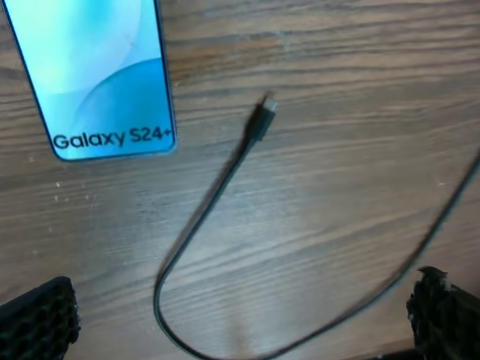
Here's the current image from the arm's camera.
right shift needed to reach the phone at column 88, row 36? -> No.
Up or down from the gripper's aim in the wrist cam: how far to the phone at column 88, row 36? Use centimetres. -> up 6.4
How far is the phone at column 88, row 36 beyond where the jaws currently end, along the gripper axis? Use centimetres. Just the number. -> 11.4
